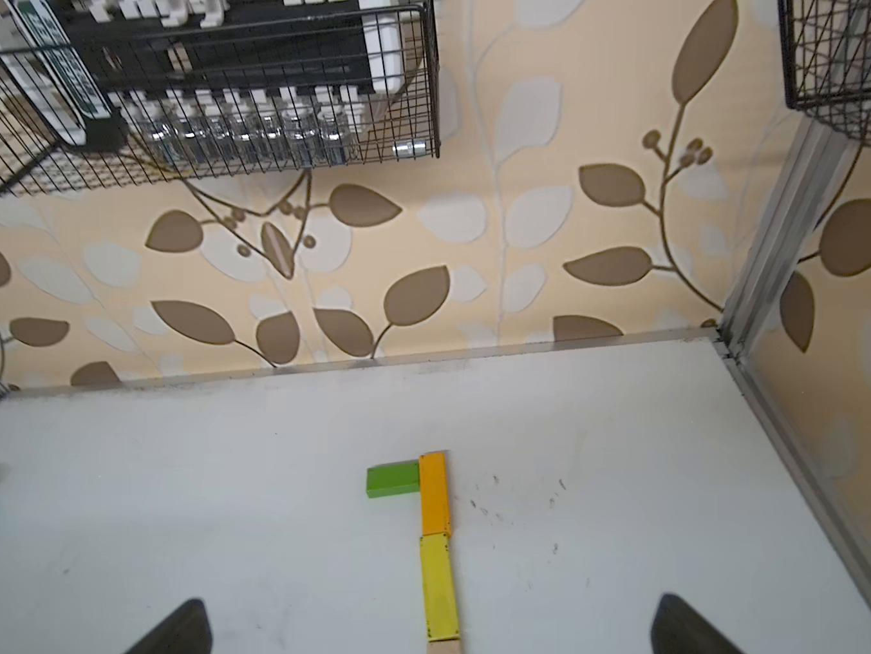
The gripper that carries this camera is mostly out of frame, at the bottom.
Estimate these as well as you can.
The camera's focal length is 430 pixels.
Prompt: Advance the TCP 100 mm along its approach direction: would it remain short of the yellow plank at 433,546? Write 1 for yes and 0 for no.
Response: 1

Prompt: Could you tell me how far to the left or right the yellow plank at 433,546 is from the fingers? Reply in plain English.
Response: The left/right gap between the gripper fingers and the yellow plank at 433,546 measures 14 mm right.

